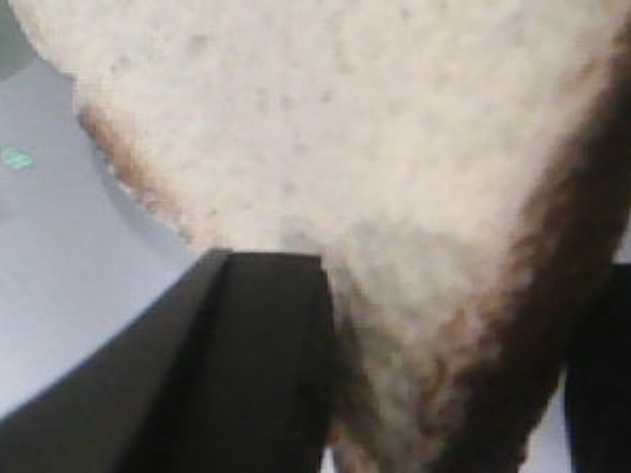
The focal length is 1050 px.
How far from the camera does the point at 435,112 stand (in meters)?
0.107

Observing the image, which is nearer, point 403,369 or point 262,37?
point 403,369

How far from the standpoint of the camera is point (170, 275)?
320 mm

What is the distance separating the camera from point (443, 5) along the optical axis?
4.18 inches

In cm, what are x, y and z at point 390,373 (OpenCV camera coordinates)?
(0.8, 1.4, 11.4)

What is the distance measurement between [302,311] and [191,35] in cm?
6.0

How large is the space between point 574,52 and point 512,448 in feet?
0.140

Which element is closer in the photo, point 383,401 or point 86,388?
point 86,388

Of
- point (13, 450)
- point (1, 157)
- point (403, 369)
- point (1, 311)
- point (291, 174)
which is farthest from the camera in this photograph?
point (1, 311)

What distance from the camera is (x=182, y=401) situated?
94mm

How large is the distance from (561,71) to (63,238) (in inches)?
12.49

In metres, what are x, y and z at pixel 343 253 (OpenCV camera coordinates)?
(0.003, 0.002, 0.122)

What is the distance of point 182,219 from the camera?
6.49 inches

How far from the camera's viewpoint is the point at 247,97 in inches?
5.62

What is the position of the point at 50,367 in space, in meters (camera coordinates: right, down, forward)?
(-0.106, 0.051, 0.459)

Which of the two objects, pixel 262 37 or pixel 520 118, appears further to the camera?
pixel 262 37

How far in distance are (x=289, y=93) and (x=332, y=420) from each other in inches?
1.58

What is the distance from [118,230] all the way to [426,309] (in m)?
0.247

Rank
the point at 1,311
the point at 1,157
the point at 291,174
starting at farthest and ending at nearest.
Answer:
the point at 1,311, the point at 1,157, the point at 291,174

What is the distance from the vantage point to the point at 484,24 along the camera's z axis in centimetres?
10.1

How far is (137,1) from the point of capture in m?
0.160

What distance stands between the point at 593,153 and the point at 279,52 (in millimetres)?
55

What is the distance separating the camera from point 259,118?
141 millimetres
